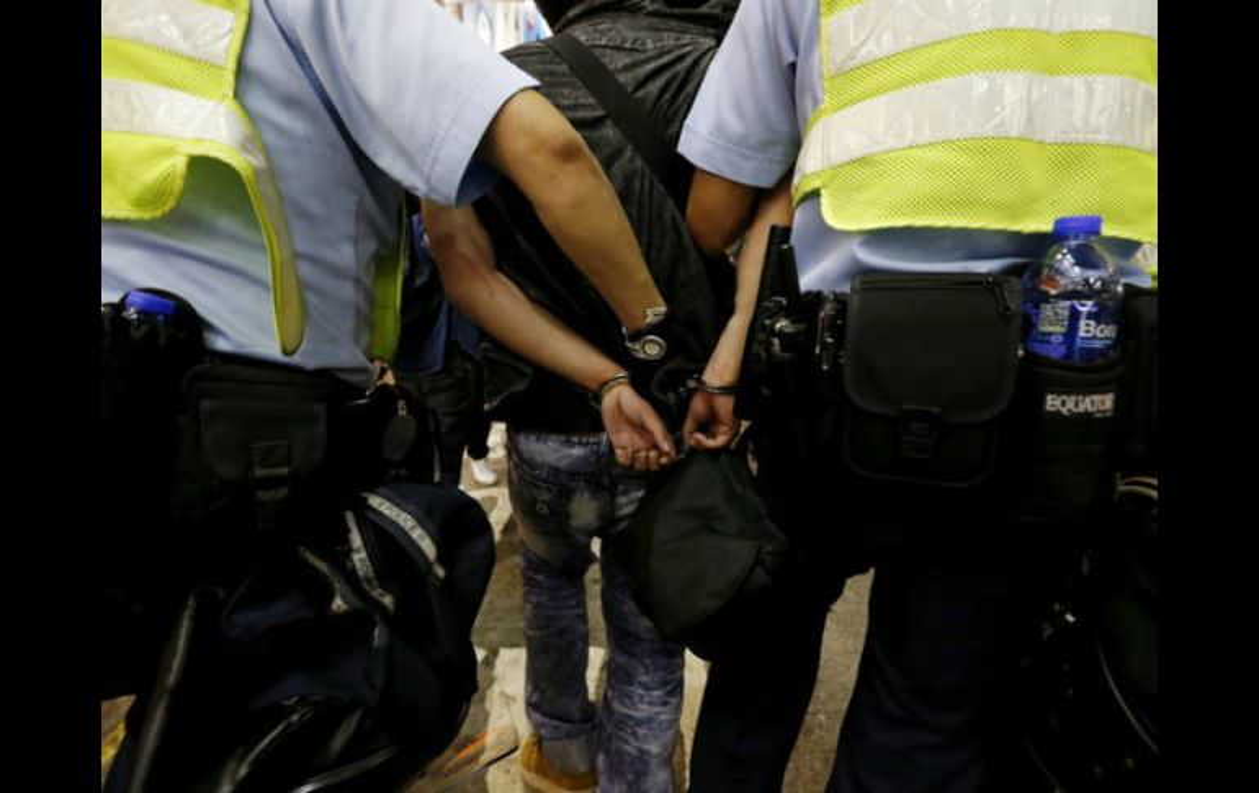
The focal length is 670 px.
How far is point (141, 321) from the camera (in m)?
0.593
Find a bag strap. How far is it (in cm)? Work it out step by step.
Pixel: (623, 112)
Edge pixels: (560, 33), (685, 206)
Apparent size = sqrt((685 - 560)^2 + (206 - 33)^2) = 213 px
Actual size: about 27.9 cm
Distance from the camera = focal length * actual size / apparent size = 670 * 27.9 / 213 = 87.8 cm
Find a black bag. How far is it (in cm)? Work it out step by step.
Pixel: (705, 553)
Edge pixels: (700, 452), (710, 659)
Apparent size = sqrt((710 - 700)^2 + (659 - 452)^2) = 207 px
Actual size: about 24.9 cm
Distance from the camera = focal length * actual size / apparent size = 670 * 24.9 / 207 = 80.6 cm
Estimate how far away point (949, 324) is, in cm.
62.3
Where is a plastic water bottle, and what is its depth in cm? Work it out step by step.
Pixel: (1073, 295)
Edge pixels: (1068, 360), (1079, 216)
Apparent size = sqrt((1079 - 1068)^2 + (360 - 216)^2) = 144 px
Actual size: about 13.3 cm
Distance from the camera = focal length * actual size / apparent size = 670 * 13.3 / 144 = 61.9 cm
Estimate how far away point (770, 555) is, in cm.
77.9
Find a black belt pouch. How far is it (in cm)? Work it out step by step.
Pixel: (929, 375)
Edge pixels: (909, 481), (947, 273)
Apparent size = sqrt((947 - 909)^2 + (481 - 273)^2) = 211 px
Actual size: about 19.9 cm
Distance from the camera = focal length * actual size / apparent size = 670 * 19.9 / 211 = 63.2 cm
